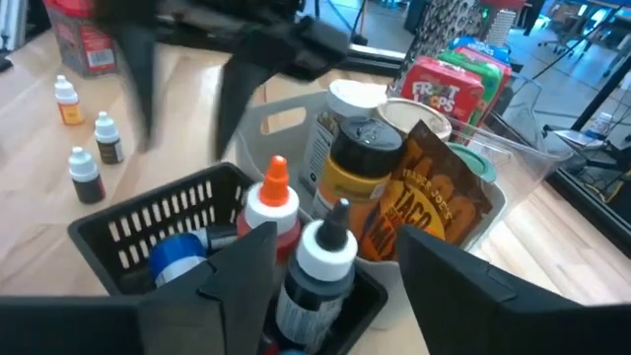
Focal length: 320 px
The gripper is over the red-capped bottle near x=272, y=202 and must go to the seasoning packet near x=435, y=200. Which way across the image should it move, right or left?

right

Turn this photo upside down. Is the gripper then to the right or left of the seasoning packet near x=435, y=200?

right

